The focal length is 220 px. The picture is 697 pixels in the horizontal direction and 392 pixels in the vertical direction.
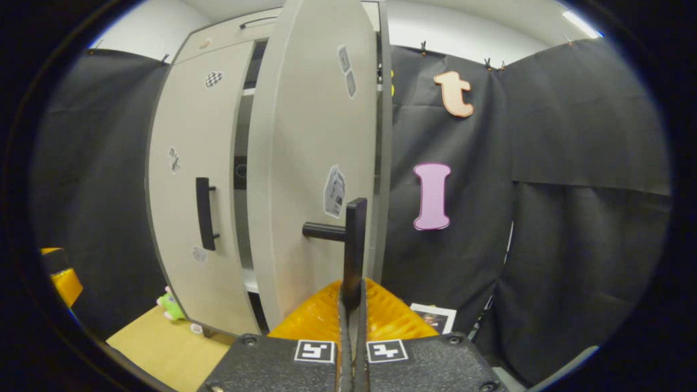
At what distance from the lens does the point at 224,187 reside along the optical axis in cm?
32.8

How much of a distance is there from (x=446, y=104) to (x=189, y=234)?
102.4 cm

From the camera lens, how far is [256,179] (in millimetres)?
105

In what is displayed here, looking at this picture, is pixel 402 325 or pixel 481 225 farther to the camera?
pixel 481 225

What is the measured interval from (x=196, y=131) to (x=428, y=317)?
817 millimetres

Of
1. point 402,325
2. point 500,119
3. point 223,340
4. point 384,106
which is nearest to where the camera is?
point 402,325

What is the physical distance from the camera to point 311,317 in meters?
0.090

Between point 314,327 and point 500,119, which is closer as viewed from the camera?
point 314,327

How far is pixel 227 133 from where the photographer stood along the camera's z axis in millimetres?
316

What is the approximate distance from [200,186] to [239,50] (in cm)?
31.3

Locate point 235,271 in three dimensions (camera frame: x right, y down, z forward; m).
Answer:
(-0.219, 0.163, 0.353)

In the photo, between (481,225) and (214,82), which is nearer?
(214,82)

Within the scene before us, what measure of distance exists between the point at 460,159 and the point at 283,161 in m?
0.867

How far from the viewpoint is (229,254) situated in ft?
1.134

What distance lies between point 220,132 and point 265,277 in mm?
325

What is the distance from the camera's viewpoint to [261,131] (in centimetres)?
10.1

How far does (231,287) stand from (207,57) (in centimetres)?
55.7

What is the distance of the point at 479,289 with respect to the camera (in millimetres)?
843

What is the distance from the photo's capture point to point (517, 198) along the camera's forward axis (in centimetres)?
75.3

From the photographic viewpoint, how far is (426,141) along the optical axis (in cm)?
82.0

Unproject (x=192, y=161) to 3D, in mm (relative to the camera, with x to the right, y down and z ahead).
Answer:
(-290, -74, 321)

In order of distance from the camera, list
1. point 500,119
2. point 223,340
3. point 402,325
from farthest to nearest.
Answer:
1. point 500,119
2. point 223,340
3. point 402,325

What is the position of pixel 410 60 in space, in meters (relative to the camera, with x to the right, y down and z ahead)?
(0.292, -0.734, 0.810)
